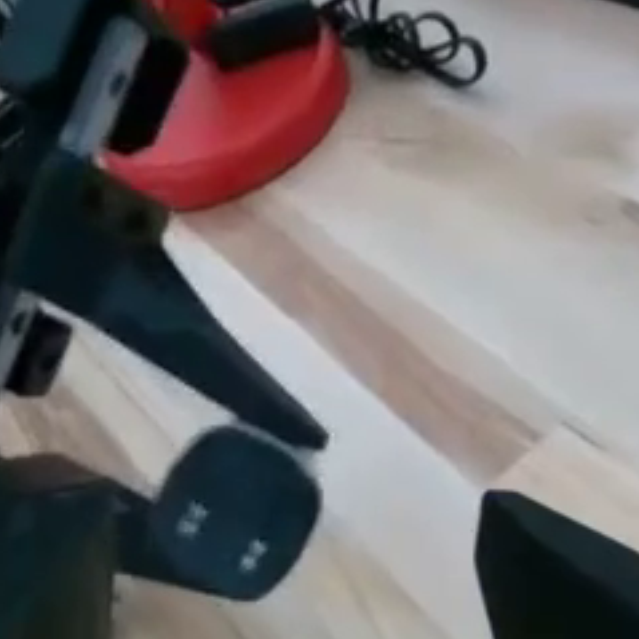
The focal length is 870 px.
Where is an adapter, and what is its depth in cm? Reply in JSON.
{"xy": [231, 512], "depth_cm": 17.0}
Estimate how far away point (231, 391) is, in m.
0.184
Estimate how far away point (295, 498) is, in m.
0.168
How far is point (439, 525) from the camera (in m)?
0.307
